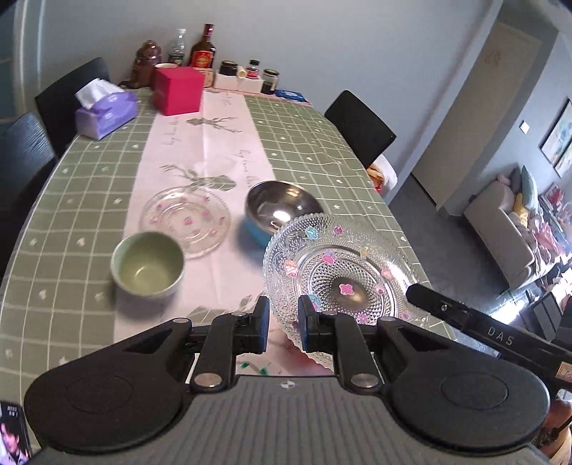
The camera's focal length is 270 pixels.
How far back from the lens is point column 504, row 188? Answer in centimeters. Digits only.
195.6
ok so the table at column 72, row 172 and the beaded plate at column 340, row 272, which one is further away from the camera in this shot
table
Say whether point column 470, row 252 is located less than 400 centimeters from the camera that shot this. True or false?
true
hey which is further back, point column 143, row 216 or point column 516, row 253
point column 516, row 253
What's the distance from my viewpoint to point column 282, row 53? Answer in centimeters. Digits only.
92.6
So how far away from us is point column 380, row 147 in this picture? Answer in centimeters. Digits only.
73.1
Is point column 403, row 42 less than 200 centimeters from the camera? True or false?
true
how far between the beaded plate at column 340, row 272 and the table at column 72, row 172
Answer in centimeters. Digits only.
55.3
